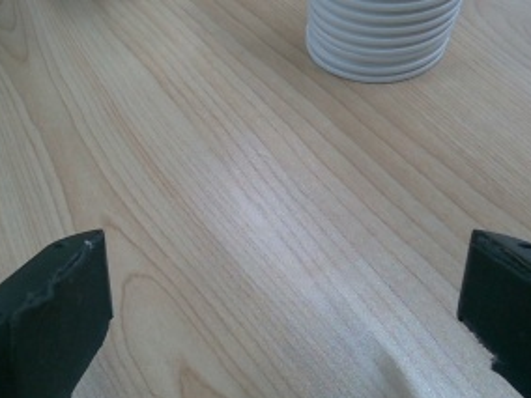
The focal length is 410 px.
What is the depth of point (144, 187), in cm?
17.9
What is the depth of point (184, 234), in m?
0.164
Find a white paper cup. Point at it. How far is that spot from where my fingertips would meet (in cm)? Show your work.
Where the fingertips would meet: at (280, 247), depth ≈ 11.2 cm
White paper cup: at (376, 40), depth ≈ 18.1 cm
Ahead = object depth − fingertip depth = 18.1 − 11.2 = 6.9 cm
Right of the fingertips ≈ 4.9 cm
Down from the fingertips ≈ -8.9 cm
Total distance = √(ahead² + right² + down²) = √(6.9² + 4.9² + (-8.9)²) = 12.3 cm
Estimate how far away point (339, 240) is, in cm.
15.6
